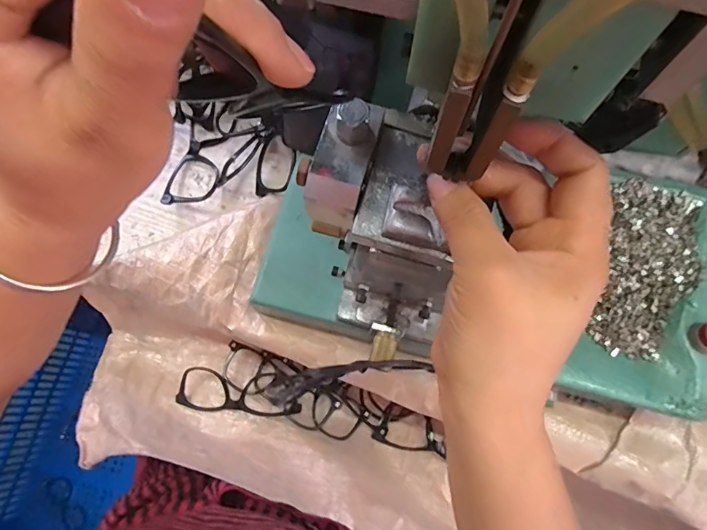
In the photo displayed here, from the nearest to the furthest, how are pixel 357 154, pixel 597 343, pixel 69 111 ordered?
pixel 69 111, pixel 357 154, pixel 597 343

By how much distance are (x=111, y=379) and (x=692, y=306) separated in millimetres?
574

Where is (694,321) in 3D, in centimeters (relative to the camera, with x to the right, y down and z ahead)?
(26.2, 4.3, 34.0)

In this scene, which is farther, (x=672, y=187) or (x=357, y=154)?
(x=672, y=187)

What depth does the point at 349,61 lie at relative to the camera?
12.48 inches

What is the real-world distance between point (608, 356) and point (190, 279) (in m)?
0.356

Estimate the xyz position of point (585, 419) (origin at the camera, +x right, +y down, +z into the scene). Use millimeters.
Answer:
(200, 133, 381)

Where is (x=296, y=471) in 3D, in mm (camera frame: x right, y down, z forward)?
(-58, 210, 449)

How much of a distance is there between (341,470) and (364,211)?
0.316 metres

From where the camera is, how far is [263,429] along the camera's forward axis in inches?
19.15

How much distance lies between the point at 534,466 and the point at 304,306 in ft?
0.744

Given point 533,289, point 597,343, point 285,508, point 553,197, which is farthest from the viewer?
point 285,508

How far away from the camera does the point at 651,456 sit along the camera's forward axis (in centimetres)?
36.8

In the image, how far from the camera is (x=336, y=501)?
42.1cm

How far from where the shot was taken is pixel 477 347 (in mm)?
179

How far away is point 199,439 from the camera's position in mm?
468

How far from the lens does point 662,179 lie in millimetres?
374

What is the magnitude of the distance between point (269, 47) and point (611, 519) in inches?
26.05

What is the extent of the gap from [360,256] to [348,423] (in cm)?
26.9

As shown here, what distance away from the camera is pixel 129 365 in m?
0.525

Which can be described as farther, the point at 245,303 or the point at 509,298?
the point at 245,303

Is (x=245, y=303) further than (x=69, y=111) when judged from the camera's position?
Yes

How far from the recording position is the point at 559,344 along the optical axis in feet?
0.591
